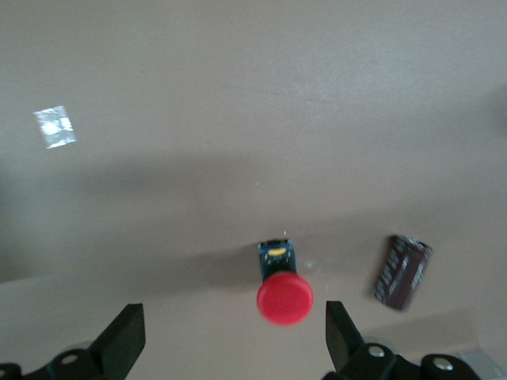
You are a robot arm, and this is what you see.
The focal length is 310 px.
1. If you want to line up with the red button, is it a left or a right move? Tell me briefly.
Hmm, right.
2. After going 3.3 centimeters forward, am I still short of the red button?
yes
